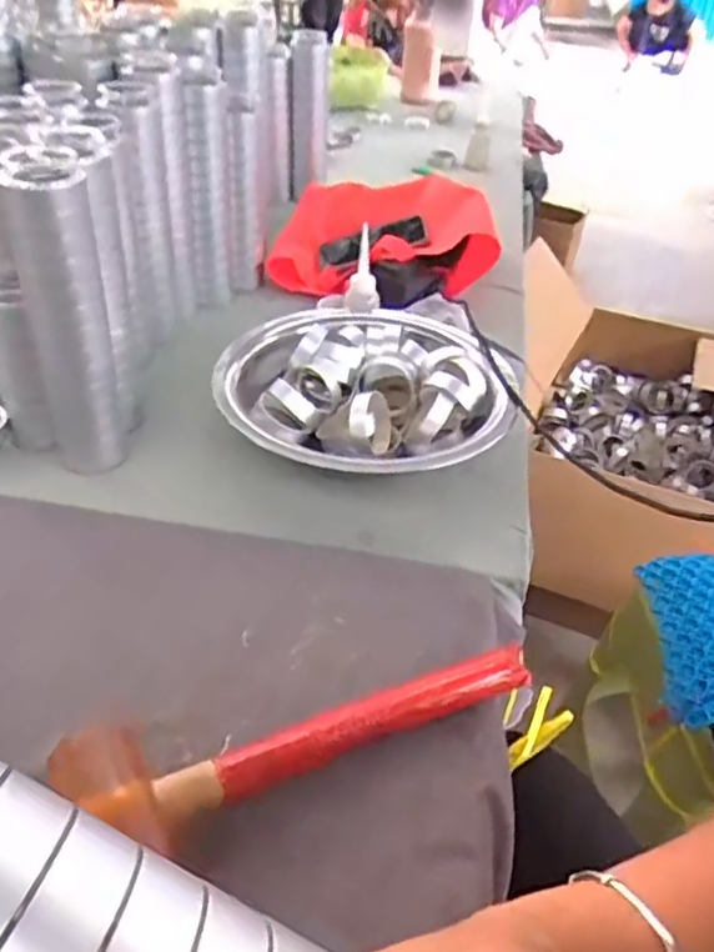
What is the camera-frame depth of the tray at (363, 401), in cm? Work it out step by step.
Edges: (211, 393), (506, 393)
Actual size across the view ≈ 31.1 cm
Size in pixels = 506 − 211 = 295 px
Focal length ≈ 740 px
Distance = focal length × actual size / size in pixels = 740 × 31.1 / 295 = 78.0 cm
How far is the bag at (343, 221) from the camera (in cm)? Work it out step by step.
Edges: (272, 245), (502, 248)
Actual size across the view ≈ 33.6 cm
Size in pixels = √((502 − 272)² + (248 − 245)²) = 230 px
Distance = focal length × actual size / size in pixels = 740 × 33.6 / 230 = 108.1 cm
